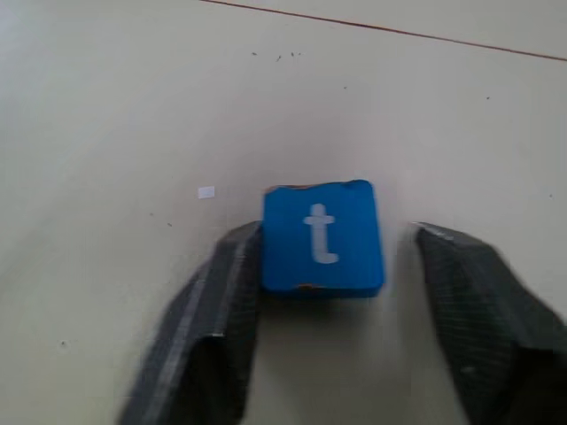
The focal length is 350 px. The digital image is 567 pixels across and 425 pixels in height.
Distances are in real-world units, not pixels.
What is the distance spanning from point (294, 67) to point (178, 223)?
3.33 inches

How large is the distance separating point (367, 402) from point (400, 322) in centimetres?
2.2

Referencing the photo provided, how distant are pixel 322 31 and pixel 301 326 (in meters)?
0.133

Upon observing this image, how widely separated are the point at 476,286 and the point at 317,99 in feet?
0.315

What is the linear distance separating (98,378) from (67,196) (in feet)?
0.209

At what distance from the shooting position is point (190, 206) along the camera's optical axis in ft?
0.385

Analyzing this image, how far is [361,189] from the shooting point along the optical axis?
0.321 ft

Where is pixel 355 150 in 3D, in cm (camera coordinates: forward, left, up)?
(12.4, -2.7, 2.2)

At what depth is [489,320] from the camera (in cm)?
6.4

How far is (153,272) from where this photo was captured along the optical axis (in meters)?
0.106

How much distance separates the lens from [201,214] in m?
0.116

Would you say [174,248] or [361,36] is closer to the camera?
[174,248]

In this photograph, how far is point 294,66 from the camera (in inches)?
5.90

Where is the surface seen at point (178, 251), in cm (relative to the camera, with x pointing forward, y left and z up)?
(10.9, 3.1, -1.2)

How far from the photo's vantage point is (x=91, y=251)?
11.0 cm

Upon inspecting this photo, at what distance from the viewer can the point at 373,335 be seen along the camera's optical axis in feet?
0.303

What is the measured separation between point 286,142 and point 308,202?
0.039m

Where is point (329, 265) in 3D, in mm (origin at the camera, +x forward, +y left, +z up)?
(89, -13, -13)

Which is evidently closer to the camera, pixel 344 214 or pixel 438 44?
pixel 344 214

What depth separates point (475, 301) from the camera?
0.068 metres

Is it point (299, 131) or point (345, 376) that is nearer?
point (345, 376)
